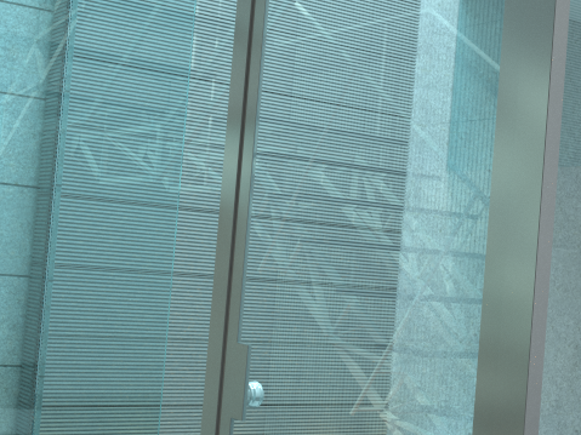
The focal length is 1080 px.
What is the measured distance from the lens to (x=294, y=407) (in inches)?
73.9

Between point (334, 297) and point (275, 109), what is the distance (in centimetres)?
41

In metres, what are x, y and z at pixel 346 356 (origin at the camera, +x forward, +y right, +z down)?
(1.76, 0.09, 0.23)

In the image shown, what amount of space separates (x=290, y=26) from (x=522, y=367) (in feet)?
2.81

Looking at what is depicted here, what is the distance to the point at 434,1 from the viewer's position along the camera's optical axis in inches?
65.4

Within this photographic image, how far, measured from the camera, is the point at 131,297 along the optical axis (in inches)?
97.5

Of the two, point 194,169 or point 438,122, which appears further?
point 194,169

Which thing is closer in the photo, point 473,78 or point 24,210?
point 473,78

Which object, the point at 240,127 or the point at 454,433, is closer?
the point at 454,433

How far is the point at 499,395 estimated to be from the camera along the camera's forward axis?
4.78 feet

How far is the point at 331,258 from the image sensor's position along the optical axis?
5.99 feet

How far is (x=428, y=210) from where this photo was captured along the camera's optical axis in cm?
163

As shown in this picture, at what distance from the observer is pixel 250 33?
212 cm

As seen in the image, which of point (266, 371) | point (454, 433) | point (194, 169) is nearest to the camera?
point (454, 433)

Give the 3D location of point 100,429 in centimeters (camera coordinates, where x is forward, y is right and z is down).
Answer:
(255, -45, 50)

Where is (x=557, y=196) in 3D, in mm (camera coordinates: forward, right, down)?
(6742, 1678, -129)

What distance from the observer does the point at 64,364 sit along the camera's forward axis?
9.09 feet

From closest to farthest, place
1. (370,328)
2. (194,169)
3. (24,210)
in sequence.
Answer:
(370,328)
(194,169)
(24,210)

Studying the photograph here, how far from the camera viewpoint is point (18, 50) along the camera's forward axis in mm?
3298

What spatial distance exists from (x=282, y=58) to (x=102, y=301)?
89 cm

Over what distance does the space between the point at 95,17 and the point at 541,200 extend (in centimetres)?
169

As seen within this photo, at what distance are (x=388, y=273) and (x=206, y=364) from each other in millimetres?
582

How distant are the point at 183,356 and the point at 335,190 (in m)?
0.61
